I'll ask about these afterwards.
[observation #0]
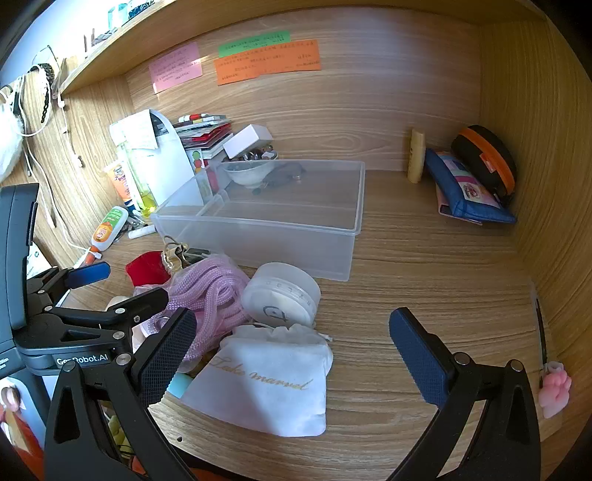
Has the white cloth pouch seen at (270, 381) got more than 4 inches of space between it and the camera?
Yes.
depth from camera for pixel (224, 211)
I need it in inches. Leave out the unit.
15
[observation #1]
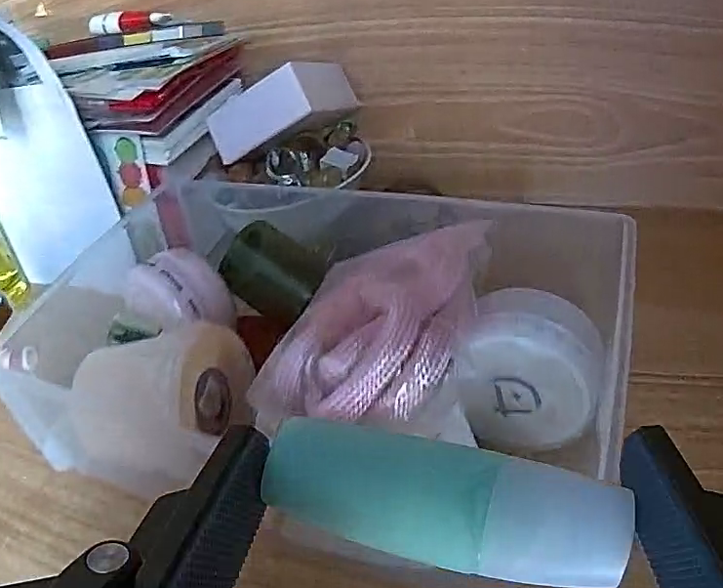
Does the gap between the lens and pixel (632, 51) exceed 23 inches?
No.
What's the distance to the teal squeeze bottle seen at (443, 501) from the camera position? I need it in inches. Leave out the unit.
4
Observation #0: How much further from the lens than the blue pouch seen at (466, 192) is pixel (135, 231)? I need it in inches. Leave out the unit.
5
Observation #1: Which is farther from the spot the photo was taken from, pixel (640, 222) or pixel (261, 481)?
pixel (640, 222)
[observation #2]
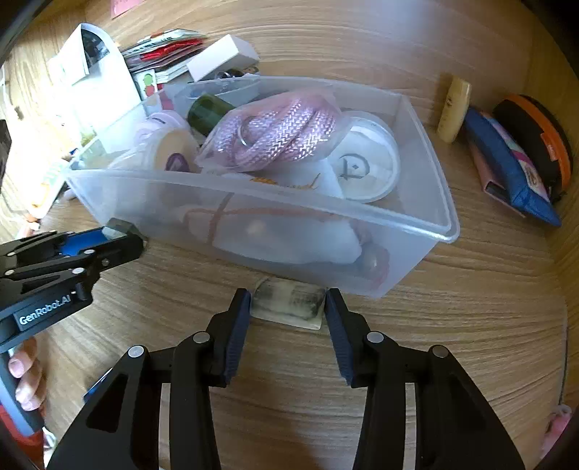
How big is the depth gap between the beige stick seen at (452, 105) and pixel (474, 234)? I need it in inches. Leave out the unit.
2
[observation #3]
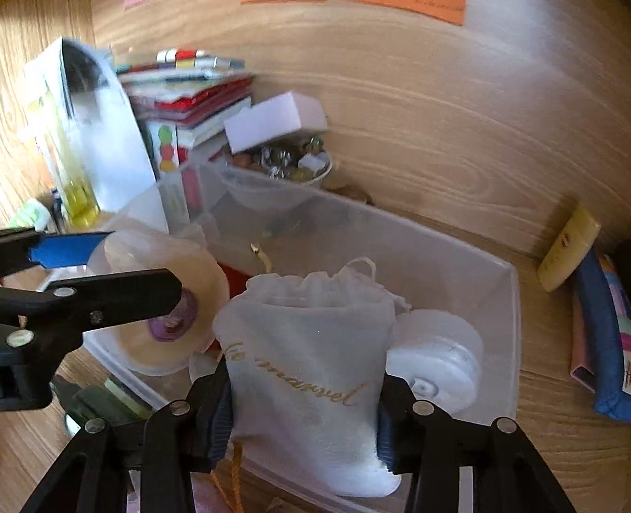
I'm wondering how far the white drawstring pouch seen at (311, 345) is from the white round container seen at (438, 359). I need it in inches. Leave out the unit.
3
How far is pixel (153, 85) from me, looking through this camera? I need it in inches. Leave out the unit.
7
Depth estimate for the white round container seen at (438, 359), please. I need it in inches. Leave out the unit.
5
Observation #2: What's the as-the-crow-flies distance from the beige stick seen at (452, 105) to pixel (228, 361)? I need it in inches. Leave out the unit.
14
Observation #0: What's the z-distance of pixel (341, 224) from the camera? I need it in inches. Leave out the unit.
12
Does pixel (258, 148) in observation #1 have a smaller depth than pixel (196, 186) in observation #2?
No.
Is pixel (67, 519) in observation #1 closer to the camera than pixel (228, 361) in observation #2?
No.
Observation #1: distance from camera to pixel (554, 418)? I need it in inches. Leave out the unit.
9
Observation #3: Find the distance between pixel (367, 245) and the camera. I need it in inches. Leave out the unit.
8
